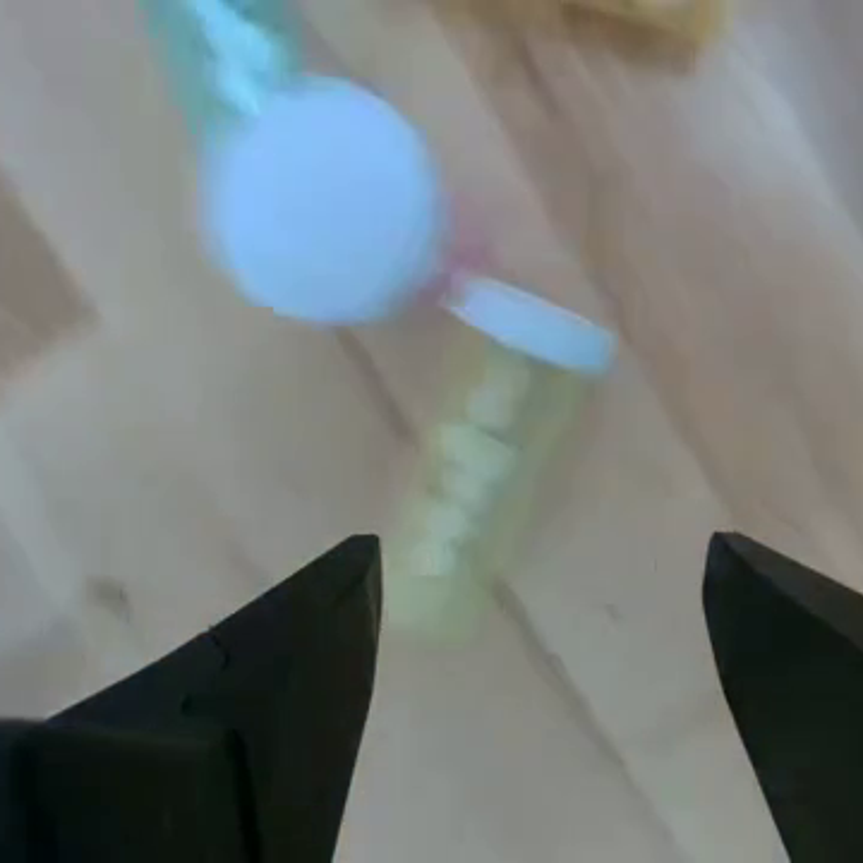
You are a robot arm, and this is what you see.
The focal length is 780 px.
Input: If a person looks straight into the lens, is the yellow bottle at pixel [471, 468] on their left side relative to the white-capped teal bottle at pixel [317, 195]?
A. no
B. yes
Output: B. yes
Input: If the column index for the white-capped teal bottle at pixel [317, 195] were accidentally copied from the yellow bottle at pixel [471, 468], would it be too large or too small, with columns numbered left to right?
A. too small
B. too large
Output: B. too large
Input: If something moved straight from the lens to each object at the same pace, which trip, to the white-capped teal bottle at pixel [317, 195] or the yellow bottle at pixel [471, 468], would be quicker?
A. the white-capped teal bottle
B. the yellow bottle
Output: A. the white-capped teal bottle
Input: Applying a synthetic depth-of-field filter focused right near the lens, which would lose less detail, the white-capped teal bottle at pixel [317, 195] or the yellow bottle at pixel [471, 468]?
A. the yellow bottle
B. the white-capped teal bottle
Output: B. the white-capped teal bottle
